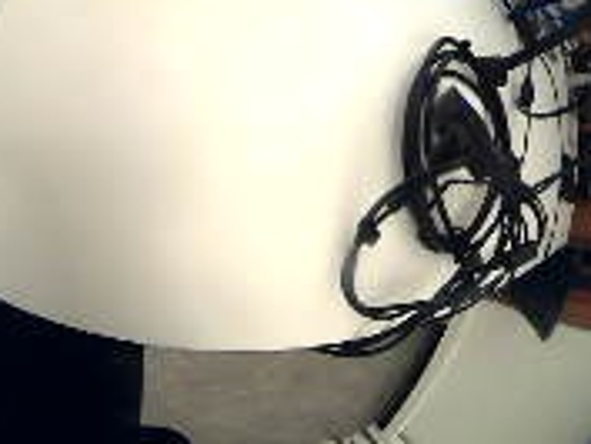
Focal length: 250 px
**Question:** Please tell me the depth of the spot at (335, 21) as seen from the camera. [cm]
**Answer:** roughly 12.1cm

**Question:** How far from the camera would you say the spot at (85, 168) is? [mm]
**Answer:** roughly 95mm

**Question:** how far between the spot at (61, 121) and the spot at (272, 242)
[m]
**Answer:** roughly 0.130m

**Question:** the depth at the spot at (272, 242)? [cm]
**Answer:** roughly 14.7cm

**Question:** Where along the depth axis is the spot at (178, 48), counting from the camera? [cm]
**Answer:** roughly 9.4cm

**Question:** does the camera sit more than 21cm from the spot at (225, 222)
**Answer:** no

